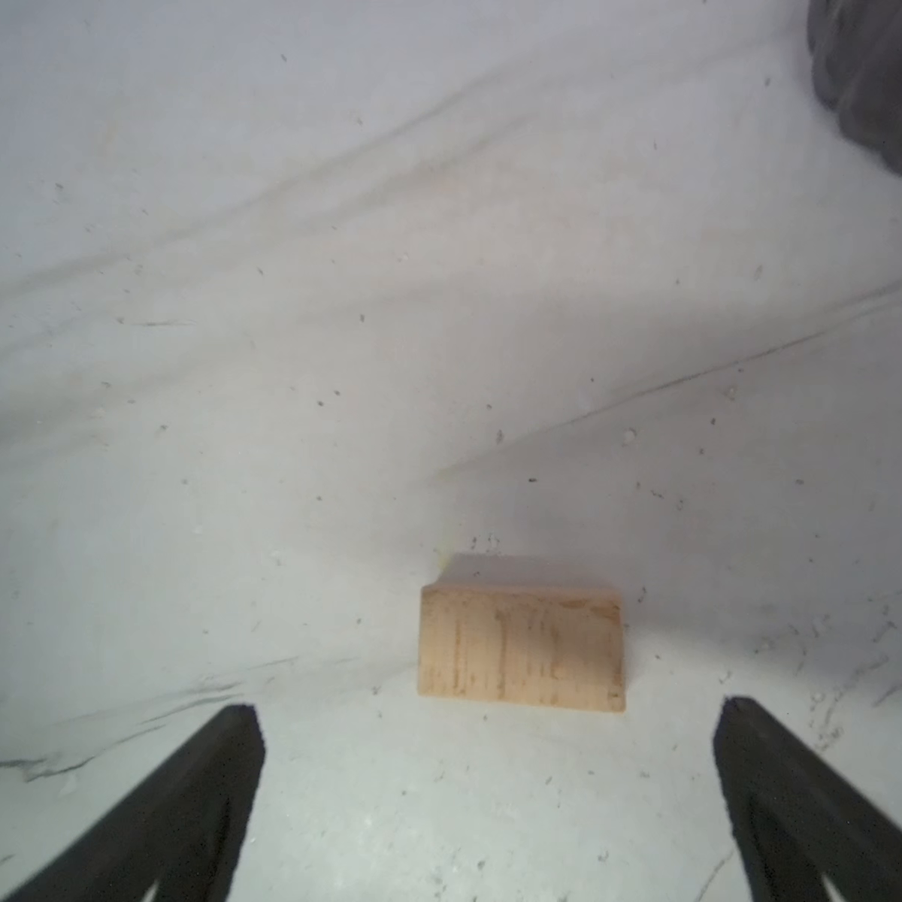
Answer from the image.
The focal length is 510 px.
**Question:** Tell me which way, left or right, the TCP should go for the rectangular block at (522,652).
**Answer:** right

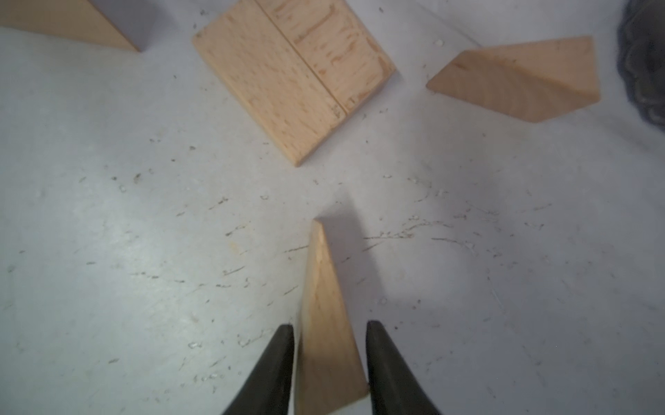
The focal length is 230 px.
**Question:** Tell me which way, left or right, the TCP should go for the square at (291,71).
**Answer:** left

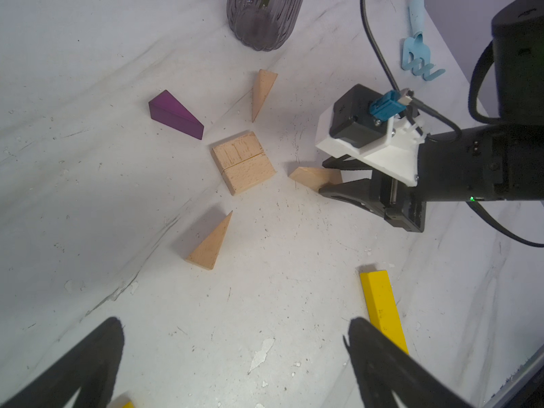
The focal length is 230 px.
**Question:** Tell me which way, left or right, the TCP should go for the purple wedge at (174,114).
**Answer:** left

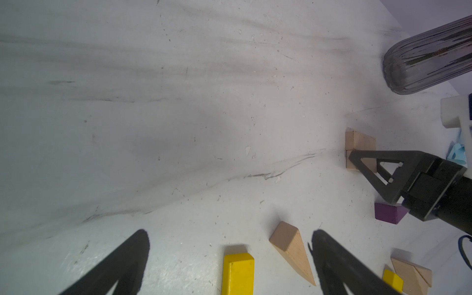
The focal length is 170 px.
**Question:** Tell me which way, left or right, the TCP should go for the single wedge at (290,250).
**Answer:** right

